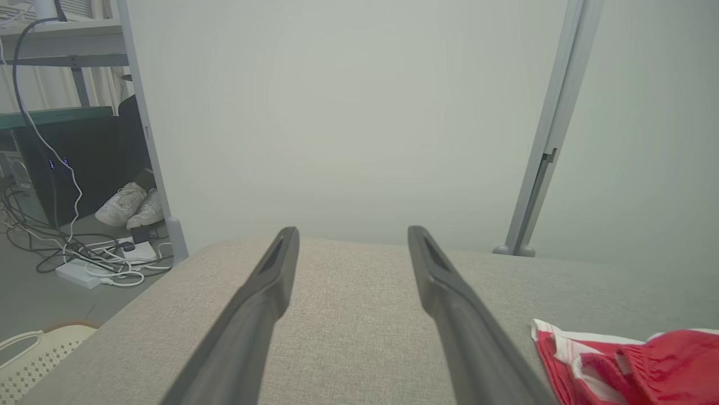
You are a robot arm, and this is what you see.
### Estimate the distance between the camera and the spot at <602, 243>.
Roughly 71.7 centimeters

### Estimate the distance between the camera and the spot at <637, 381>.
Roughly 19.4 centimeters

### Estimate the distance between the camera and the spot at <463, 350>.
Roughly 6.3 centimeters

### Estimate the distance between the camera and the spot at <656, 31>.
Roughly 52.9 centimeters

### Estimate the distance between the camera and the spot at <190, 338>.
Roughly 27.1 centimeters

